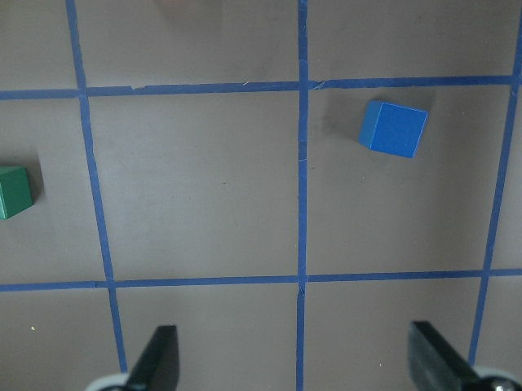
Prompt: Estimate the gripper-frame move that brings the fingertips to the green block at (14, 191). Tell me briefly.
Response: Head 29 cm to the left, 3 cm up and 27 cm forward.

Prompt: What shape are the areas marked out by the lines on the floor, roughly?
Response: Roughly square

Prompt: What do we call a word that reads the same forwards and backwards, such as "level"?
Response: A word that reads the same in both directions is called a palindrome.

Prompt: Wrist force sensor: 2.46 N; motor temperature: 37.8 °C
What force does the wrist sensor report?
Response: 2.46 N

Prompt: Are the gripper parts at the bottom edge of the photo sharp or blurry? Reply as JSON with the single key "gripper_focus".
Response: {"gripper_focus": "blurry"}

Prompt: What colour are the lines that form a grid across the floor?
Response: Dark blue

